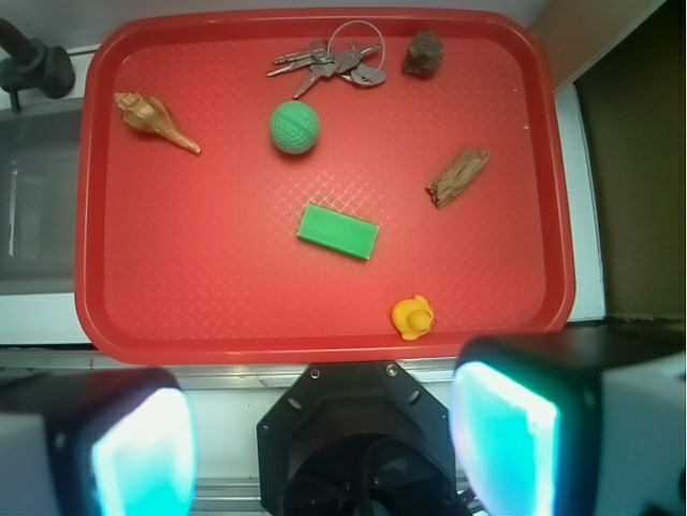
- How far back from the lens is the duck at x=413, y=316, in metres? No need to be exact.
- It's 0.27 metres away.
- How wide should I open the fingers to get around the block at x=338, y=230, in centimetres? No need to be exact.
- About 3 centimetres across.
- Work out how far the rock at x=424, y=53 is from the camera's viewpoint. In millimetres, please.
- It's 278 millimetres away.
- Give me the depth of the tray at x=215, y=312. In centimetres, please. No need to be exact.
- That's 29 centimetres.
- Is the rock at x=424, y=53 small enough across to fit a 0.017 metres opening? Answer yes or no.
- no
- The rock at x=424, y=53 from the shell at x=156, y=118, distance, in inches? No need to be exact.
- 9 inches
